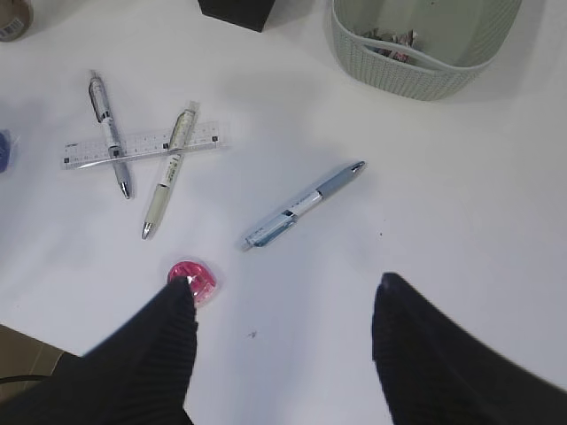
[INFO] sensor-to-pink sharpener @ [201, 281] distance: 399 mm
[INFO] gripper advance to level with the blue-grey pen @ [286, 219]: 267 mm
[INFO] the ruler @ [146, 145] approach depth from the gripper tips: 329 mm
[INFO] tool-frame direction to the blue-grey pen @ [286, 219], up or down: down
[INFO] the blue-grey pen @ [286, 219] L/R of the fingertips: right
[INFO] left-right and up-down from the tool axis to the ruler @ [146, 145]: left: 131 mm / down: 64 mm
